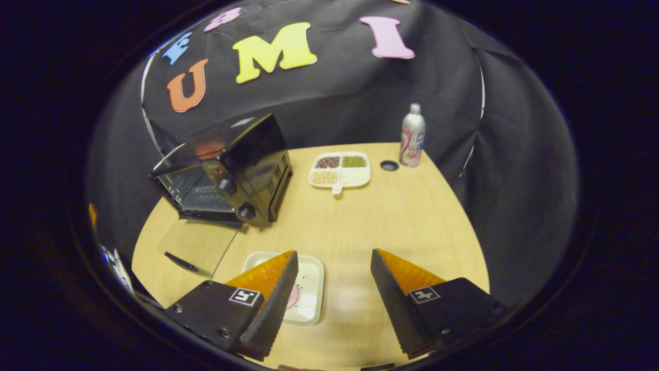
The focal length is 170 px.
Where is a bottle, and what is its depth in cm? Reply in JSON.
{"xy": [413, 134], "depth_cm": 35.0}
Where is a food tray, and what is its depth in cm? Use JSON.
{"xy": [351, 176], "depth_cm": 40.9}
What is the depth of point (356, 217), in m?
0.325
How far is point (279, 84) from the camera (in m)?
0.483
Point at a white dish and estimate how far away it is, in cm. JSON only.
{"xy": [310, 294], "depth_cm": 21.3}
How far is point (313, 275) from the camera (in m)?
0.240
